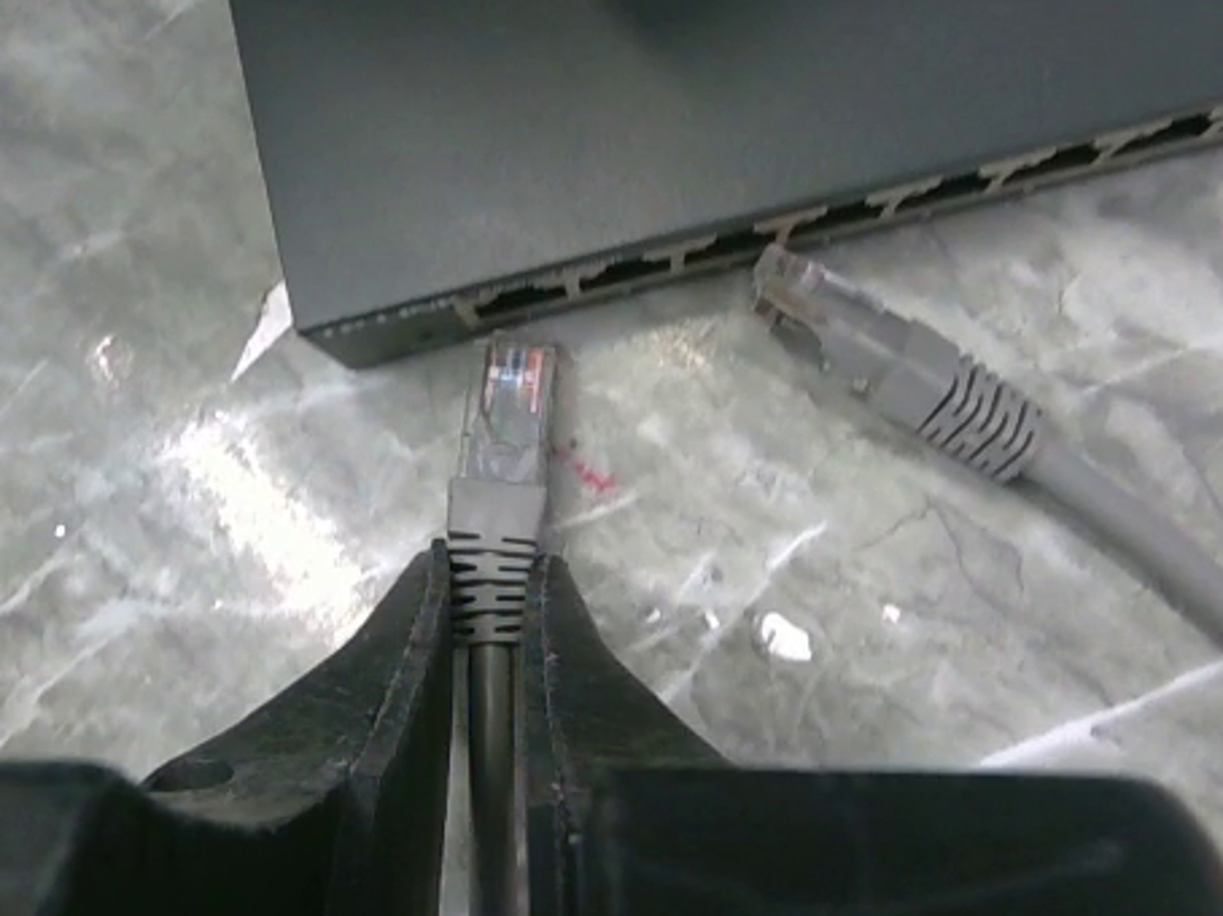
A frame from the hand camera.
Okay, and how long is the connector near 893,359? Use centimeters. Just the number.
Answer:
4.4
Estimate the camera's range to the connector near 893,359. Use centimeters. Just the number.
Answer:
14.1
To pick up the connector near 893,359, how wide is it across? Use centimeters. Just the number.
Answer:
1.2
